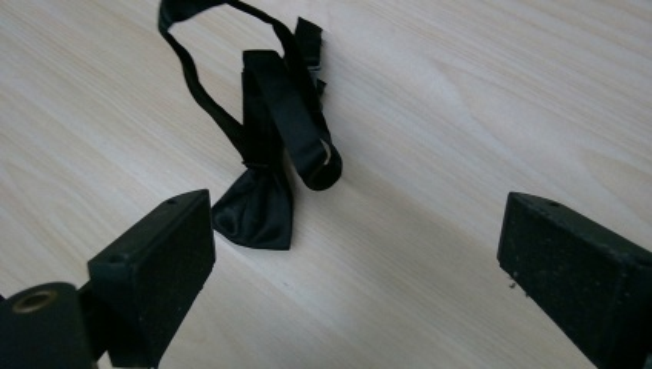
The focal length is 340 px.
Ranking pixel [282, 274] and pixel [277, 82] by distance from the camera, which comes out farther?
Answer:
That's pixel [282, 274].
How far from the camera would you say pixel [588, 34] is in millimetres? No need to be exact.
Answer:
Depth: 171 mm.
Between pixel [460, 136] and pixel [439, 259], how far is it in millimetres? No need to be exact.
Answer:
Roughly 65 mm in a straight line.
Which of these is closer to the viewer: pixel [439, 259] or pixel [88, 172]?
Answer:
Pixel [439, 259] is nearer.
